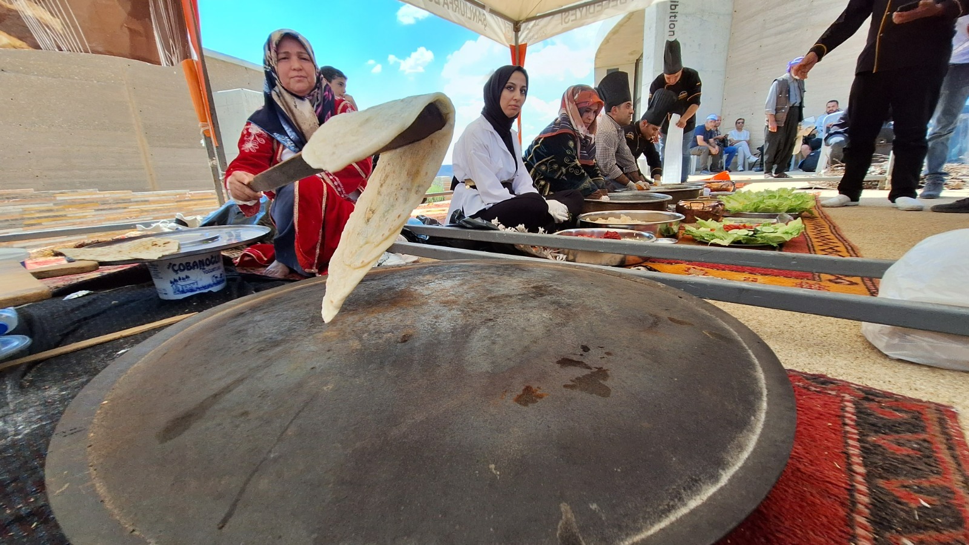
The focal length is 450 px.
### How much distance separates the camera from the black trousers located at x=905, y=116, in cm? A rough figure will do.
254 centimetres

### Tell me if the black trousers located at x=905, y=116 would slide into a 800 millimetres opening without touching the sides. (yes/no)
Yes

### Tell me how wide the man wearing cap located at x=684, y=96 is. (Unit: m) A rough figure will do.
0.53 metres

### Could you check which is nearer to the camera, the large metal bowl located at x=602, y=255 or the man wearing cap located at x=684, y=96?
The large metal bowl

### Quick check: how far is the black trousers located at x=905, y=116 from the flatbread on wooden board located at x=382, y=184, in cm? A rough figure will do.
313 centimetres

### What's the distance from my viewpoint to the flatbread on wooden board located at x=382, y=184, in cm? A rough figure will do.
98 centimetres

